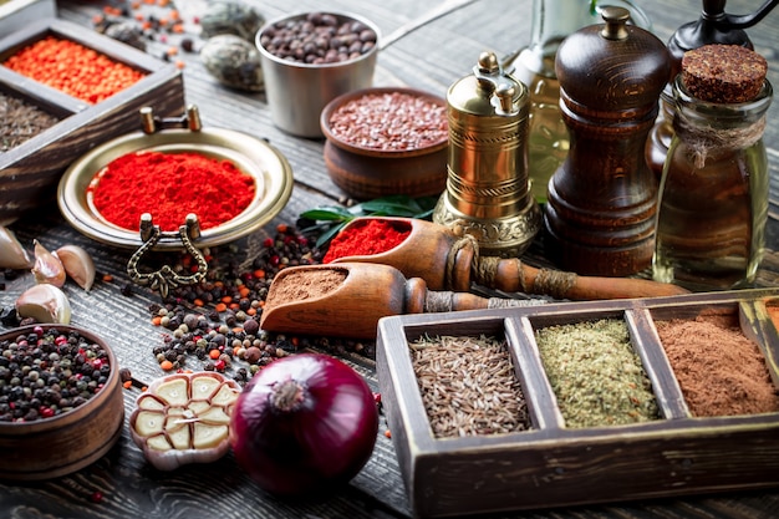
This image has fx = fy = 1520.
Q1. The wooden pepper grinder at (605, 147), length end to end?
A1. 136 millimetres

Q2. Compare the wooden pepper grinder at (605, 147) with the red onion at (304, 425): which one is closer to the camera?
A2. The red onion

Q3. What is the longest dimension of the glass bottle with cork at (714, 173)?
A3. 123 millimetres

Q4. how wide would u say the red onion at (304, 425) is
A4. 67 millimetres

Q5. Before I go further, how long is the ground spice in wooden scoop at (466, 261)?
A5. 184 millimetres

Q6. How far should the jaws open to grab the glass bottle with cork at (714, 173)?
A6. 52 millimetres

